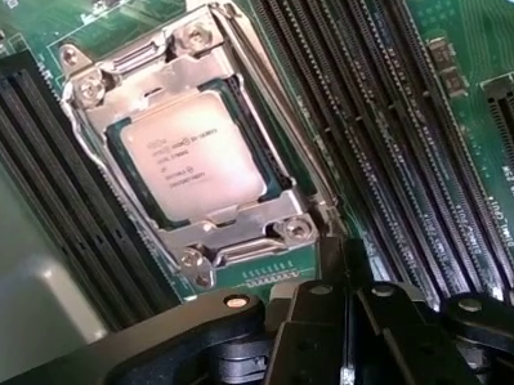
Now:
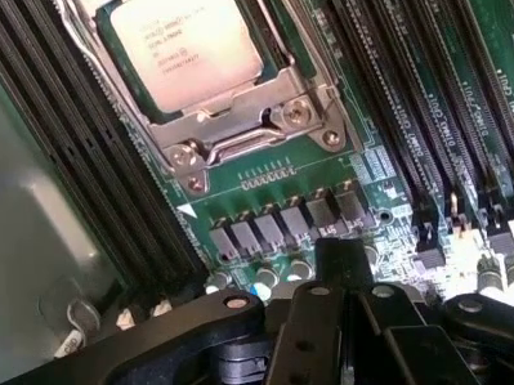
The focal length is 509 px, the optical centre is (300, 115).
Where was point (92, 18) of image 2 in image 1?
[102, 133]
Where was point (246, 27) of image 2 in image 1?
[249, 151]
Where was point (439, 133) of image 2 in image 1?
[434, 249]
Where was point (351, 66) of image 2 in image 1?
[349, 187]
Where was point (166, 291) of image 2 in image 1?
hidden
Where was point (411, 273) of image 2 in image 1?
hidden
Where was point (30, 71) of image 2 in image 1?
[42, 172]
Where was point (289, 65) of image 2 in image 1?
[291, 186]
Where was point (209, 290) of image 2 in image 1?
hidden
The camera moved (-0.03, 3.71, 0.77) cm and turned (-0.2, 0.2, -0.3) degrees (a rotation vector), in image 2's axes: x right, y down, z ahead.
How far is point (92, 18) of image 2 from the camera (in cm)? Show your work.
Same point in image 1: (102, 133)
Lens distortion: small
Corrected for the turn = (102, 133) rotated by (0.2, -0.2, 0.3) degrees = (100, 130)
Parallax in y = 130 - 18 = 112 px
Pixels from centre = 130 - 115 = 15 px
Depth = (focal length * move down - pixels from centre * move ahead) / parallax = (509 * 3.71 - 15 * 0.77) / 112 = (1888.39 - 11.55) / 112 = 1876.84 / 112 = 16.8 cm
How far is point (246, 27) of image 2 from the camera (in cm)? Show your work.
Same point in image 1: (249, 151)
Lens distortion: small
Corrected for the turn = (249, 151) rotated by (0.2, -0.2, 0.3) degrees = (247, 149)
Parallax in y = 149 - 27 = 122 px
Pixels from centre = 149 - 115 = 34 px
Depth = (focal length * move down - pixels from centre * move ahead) / parallax = (509 * 3.71 - 34 * 0.77) / 122 = (1888.39 - 26.18) / 122 = 1862.21 / 122 = 15.3 cm
